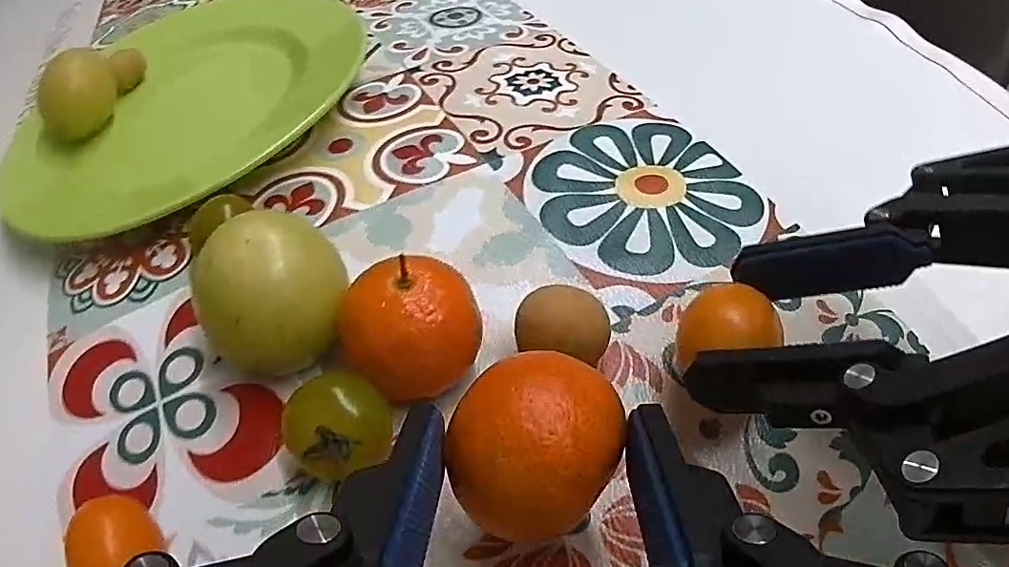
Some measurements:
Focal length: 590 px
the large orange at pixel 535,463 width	33 millimeters
